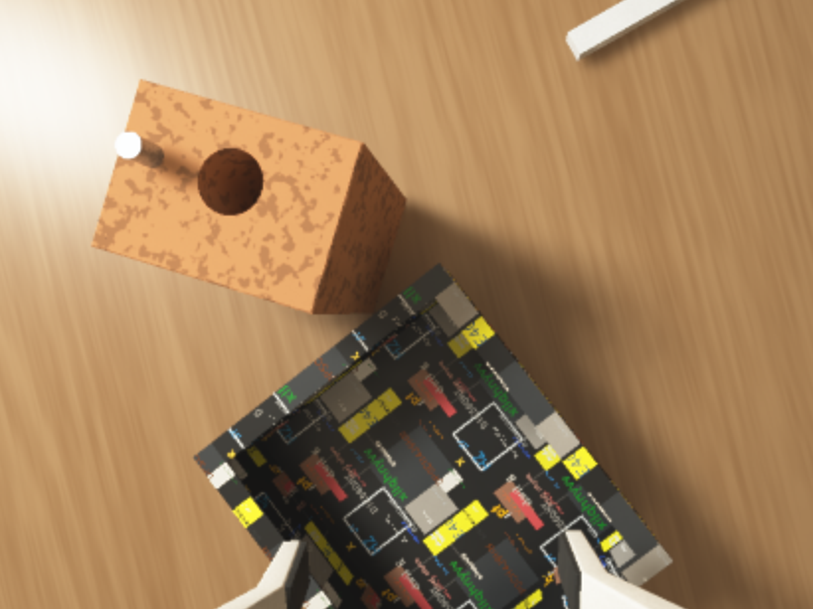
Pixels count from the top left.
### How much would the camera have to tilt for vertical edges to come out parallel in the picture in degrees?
81

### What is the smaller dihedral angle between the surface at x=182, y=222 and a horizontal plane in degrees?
0

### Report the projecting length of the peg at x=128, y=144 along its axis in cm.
0.9

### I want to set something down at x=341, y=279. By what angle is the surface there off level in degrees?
90

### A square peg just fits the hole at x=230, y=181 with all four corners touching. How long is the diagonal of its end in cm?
1.8

